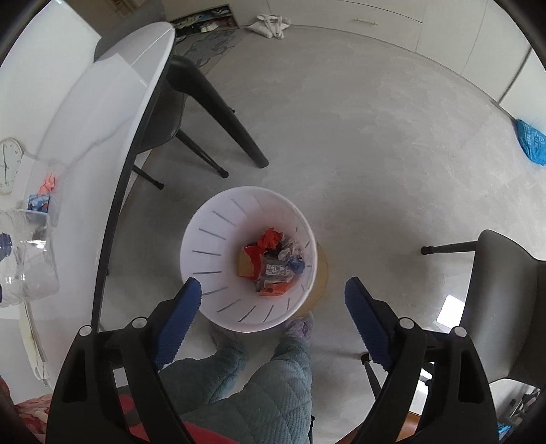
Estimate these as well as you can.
What is the depth value of pixel x=133, y=284 (mm)?
~986 mm
Report the depth value at the white slatted bin at x=205, y=239. I need it in mm.
~414 mm
please estimate depth for pixel x=111, y=175
I need it in mm.
~158 mm
